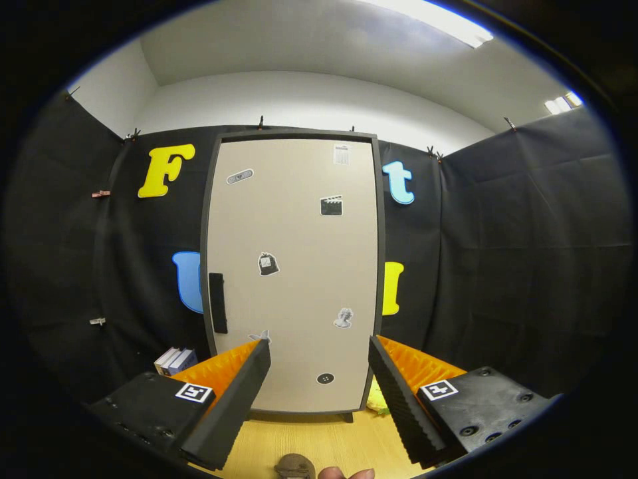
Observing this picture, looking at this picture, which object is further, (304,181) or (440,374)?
(304,181)

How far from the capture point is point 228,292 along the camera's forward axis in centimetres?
41.5

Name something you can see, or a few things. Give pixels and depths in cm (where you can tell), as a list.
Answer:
- black vertical handle (217, 303): 40.6 cm
- shoe cabinet (294, 273): 42.8 cm
- pale wooden floor (314, 442)
- square marker (194, 392)

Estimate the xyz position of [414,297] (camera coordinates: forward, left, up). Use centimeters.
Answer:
(96.1, -46.8, -31.8)

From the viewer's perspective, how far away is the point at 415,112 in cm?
114.1

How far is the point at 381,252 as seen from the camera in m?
0.443

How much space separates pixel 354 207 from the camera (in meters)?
0.447

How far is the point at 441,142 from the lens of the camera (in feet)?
3.690

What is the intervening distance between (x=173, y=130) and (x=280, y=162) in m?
0.907

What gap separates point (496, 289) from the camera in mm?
648

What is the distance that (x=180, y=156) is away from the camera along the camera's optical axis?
814mm

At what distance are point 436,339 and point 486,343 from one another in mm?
308

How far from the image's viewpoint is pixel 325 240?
17.24 inches

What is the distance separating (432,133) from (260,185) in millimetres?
1300

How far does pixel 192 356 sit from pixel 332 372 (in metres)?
0.474

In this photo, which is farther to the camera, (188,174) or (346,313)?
(188,174)

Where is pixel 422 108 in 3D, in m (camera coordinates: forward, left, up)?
(1.162, -0.740, 1.096)

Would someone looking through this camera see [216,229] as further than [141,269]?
No
